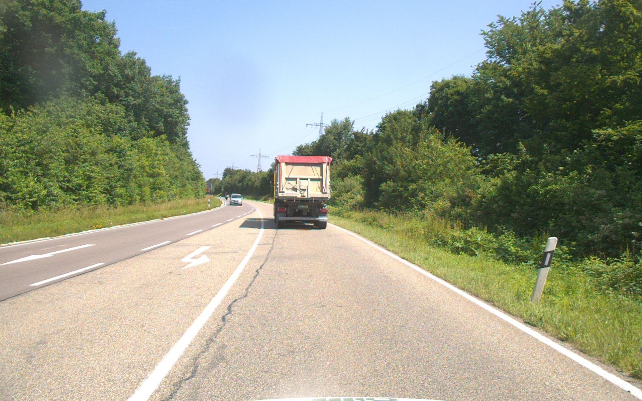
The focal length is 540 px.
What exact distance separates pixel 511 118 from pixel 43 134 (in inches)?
1327

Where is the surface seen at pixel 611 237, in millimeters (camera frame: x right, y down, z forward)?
(7173, 967, 13581)

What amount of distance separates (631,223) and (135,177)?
41158 mm

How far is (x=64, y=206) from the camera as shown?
2888cm

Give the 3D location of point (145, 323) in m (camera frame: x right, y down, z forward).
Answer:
(-2.13, 1.43, 6.38)

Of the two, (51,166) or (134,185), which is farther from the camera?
(134,185)

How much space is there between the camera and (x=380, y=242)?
1879 centimetres

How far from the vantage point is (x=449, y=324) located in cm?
672

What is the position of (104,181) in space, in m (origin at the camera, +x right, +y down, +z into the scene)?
(-14.95, -0.98, 36.43)

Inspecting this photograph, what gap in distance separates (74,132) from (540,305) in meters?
32.1

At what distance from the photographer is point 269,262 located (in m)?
12.8

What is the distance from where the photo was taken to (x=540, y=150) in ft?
81.3

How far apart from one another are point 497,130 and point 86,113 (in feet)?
108

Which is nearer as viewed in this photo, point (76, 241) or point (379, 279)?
point (379, 279)

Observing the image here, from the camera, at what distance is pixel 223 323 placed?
659cm

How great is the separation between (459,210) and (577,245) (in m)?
11.6

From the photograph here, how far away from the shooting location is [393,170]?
1571 inches

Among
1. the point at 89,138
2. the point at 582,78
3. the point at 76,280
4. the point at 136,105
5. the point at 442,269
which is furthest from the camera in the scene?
the point at 136,105

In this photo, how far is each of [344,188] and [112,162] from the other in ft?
95.8

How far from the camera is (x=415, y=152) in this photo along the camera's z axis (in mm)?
37073

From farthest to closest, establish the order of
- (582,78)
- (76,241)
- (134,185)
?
(134,185)
(582,78)
(76,241)

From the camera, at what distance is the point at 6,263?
38.1ft

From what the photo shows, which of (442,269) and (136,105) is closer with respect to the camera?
(442,269)
